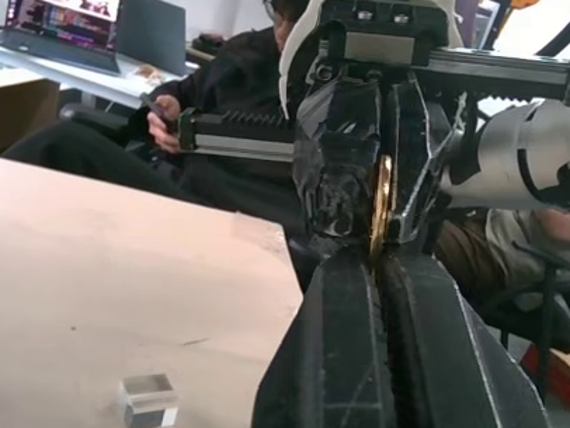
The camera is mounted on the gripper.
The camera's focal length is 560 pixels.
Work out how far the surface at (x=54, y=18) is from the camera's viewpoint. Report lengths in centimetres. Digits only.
149.3

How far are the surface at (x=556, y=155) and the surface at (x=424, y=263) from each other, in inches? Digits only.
8.7

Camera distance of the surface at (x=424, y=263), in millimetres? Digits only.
86

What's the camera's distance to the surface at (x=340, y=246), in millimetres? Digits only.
100

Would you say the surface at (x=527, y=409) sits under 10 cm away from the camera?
yes

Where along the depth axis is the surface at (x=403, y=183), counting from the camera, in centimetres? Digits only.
9.2

